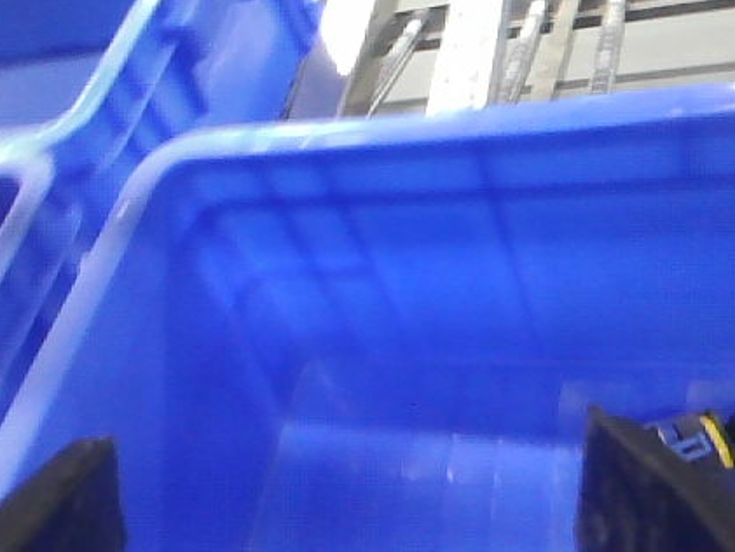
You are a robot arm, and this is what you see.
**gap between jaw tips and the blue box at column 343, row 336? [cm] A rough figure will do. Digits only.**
32

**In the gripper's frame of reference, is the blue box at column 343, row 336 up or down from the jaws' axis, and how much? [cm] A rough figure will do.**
down: 12

